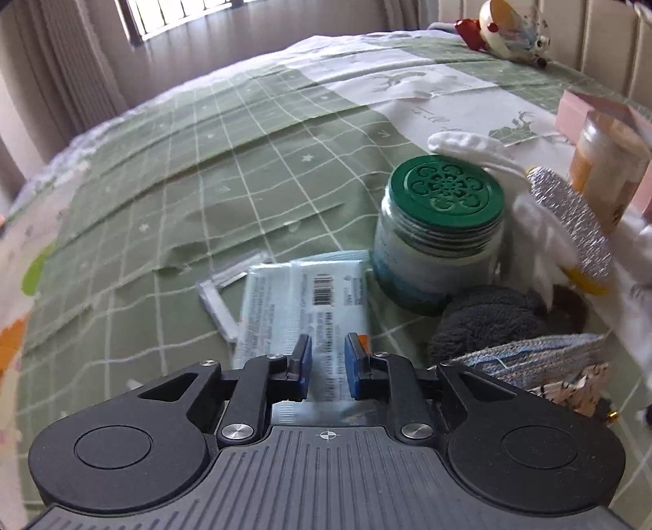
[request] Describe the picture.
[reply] A black two-fingered gripper reaches over a bed with a green checked cover, toward a pale plastic packet, with a green-lidded jar, a dark fuzzy item and other small things nearby.
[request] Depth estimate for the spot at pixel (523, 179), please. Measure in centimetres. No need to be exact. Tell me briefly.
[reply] The spot at pixel (523, 179) sits about 14cm away.
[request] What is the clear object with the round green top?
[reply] a jar with a lid
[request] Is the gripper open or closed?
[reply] open
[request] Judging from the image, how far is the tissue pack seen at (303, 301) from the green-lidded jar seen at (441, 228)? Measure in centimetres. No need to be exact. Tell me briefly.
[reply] The distance is about 10cm.
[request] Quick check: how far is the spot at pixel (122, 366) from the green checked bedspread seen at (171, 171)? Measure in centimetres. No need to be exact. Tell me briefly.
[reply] 30cm or so.
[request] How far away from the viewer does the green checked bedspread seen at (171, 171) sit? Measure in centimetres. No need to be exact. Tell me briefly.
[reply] About 38cm.
